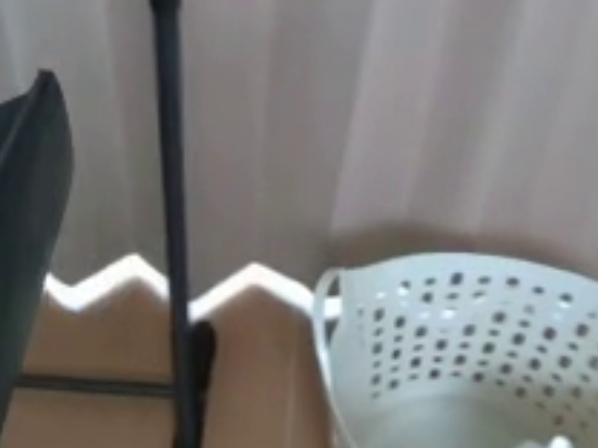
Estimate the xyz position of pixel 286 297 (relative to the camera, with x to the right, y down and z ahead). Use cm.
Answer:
(-2.0, 12.1, 156.5)

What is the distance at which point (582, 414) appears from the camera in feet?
4.243

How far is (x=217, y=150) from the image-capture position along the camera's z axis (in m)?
1.334

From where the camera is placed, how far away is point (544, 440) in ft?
4.492

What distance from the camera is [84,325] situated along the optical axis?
4.918 feet

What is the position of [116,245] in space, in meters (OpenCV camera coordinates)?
(-0.288, 0.033, 1.498)

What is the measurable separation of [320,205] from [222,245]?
197 mm

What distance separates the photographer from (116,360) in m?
1.458

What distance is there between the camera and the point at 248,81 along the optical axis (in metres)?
1.258

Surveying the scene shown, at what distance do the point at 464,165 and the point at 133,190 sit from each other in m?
0.498

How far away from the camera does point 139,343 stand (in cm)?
148.6

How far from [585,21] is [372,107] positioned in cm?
29.2

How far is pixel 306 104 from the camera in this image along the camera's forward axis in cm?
125.9

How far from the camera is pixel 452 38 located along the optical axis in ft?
3.732

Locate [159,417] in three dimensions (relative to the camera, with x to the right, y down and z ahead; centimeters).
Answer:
(-20.3, 28.4, 139.7)

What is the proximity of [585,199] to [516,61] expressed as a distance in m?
0.300
